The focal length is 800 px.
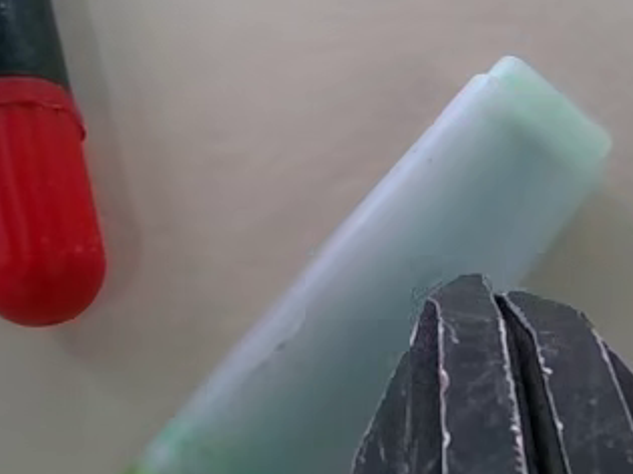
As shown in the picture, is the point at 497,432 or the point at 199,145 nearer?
the point at 497,432

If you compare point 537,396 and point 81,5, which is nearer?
point 537,396

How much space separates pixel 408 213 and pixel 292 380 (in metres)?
0.027

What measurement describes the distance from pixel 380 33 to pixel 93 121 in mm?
50

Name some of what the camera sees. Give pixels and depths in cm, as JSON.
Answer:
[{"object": "highlighter", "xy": [304, 446], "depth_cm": 10.1}]

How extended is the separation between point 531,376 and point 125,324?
0.074 metres

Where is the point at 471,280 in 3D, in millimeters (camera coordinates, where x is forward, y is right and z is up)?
(93, 18, -5)

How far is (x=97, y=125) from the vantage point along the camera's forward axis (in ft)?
0.440

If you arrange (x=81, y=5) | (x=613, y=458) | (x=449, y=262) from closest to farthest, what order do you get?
(x=613, y=458) < (x=449, y=262) < (x=81, y=5)

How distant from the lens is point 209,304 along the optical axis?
12.7 cm

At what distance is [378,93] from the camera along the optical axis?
0.442 feet

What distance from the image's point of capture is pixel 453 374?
7.0cm

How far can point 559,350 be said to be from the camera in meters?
0.072

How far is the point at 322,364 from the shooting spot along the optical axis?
0.103 metres

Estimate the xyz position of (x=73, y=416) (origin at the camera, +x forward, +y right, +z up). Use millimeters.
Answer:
(123, -35, -26)

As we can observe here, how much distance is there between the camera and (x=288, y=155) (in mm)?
132

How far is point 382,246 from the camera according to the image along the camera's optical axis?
106 millimetres

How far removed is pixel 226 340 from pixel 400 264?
35 millimetres
